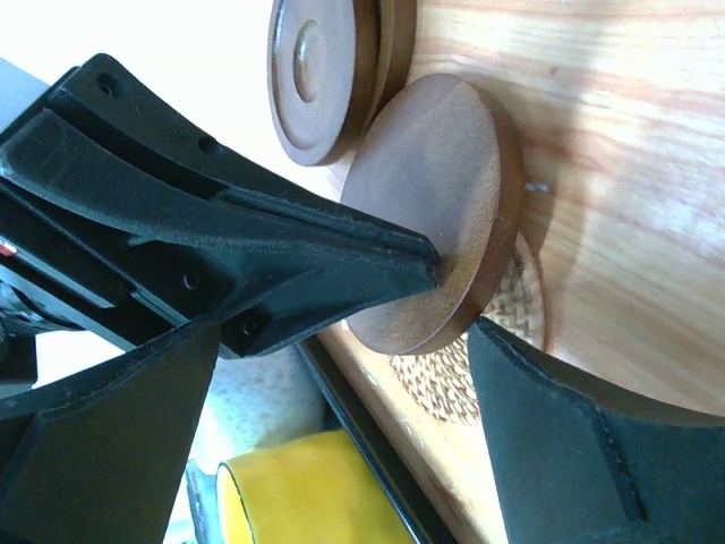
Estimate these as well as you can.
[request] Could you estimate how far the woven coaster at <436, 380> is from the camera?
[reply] 20.0 cm
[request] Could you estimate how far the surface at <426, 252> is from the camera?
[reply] 14.0 cm
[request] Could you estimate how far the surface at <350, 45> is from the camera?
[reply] 19.5 cm
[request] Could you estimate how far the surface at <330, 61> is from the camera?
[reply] 21.4 cm
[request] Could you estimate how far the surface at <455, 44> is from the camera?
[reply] 17.0 cm
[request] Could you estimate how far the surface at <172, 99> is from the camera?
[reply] 64.4 cm
